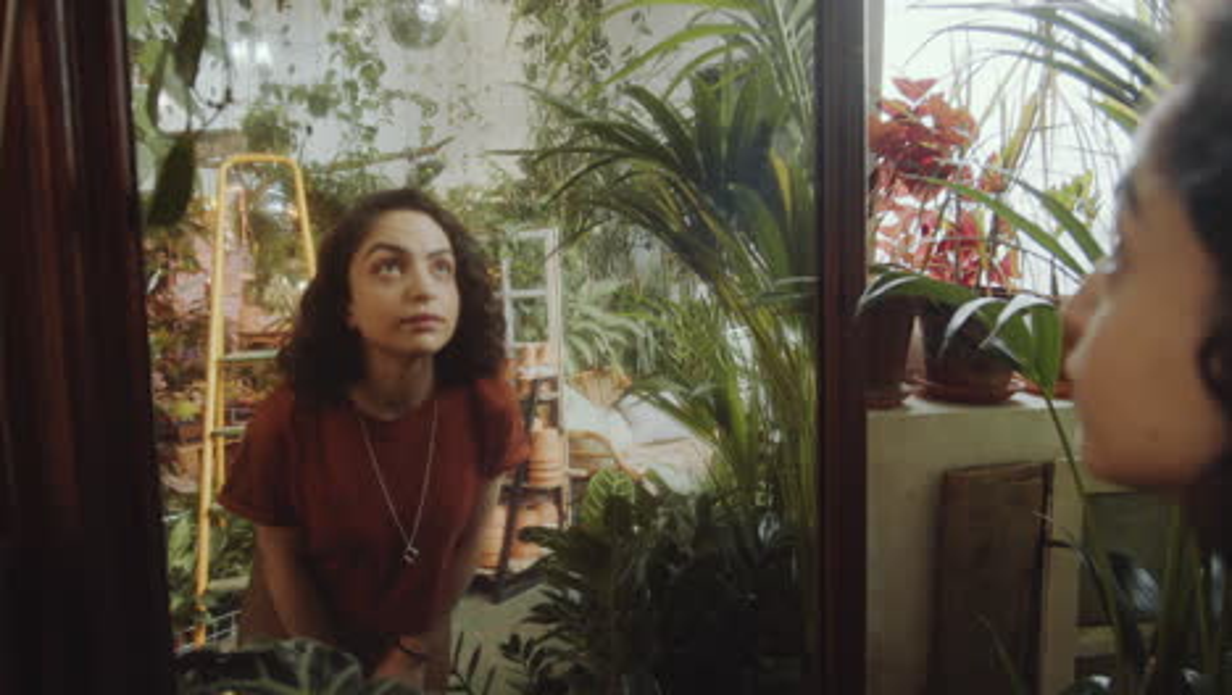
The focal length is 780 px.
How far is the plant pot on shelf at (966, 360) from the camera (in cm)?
119.0
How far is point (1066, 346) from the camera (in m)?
1.24
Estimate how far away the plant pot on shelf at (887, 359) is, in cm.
110.7
